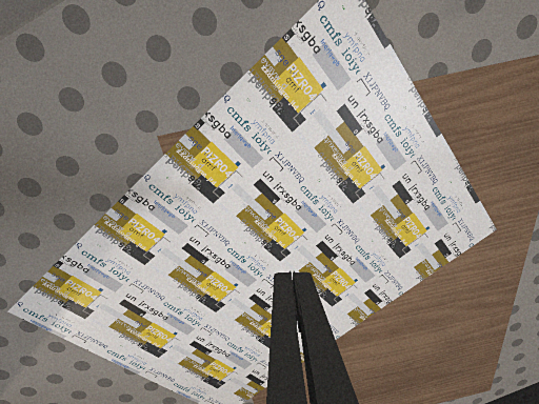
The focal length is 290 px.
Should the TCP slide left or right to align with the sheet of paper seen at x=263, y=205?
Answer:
left
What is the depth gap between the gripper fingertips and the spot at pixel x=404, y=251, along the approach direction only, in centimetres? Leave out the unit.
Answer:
8.9
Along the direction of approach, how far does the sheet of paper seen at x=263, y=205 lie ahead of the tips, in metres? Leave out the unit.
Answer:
0.077
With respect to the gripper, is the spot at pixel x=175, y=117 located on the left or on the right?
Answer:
left
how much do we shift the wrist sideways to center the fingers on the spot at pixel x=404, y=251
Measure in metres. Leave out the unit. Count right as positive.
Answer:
+0.097
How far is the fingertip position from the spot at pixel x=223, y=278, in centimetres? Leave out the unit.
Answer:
10.4
